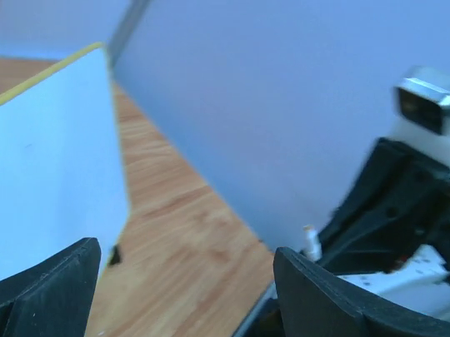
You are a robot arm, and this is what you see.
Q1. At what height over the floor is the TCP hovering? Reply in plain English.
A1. The tool tip's height over the floor is 33.3cm.

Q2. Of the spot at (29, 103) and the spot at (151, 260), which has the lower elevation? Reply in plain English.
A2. Of the spot at (29, 103) and the spot at (151, 260), the spot at (151, 260) is lower.

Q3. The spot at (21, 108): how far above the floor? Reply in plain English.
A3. The spot at (21, 108) is 23.5cm above the floor.

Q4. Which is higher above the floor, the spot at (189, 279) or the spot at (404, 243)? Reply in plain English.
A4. The one that's higher is the spot at (404, 243).

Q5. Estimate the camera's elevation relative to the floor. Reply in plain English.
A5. The lens's height over the floor is 42.8cm.

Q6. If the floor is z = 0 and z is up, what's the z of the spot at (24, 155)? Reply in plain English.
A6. The spot at (24, 155) is 20.7cm above the floor.

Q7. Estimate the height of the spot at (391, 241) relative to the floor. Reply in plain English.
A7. Measured up from the floor, the spot at (391, 241) is at 34.1cm.

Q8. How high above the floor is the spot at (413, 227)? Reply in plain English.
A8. The spot at (413, 227) is 36.0cm above the floor.

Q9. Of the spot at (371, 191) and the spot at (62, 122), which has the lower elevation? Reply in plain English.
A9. The one that's lower is the spot at (62, 122).

